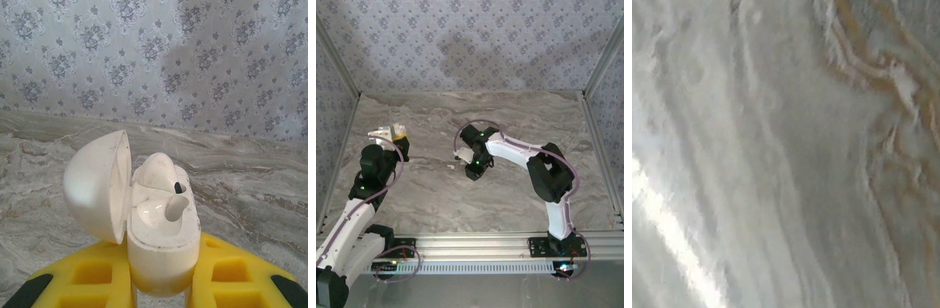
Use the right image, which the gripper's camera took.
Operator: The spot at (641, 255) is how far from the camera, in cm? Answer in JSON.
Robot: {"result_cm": 12.6}
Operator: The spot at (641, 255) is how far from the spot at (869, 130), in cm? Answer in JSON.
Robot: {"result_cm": 6.0}
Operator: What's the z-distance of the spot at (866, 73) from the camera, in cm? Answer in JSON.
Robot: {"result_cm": 10.9}
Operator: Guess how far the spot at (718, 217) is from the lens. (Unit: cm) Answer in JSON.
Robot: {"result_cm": 12.1}
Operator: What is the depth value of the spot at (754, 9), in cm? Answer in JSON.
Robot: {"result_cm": 10.9}
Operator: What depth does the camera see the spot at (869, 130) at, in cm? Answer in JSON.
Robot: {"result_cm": 11.2}
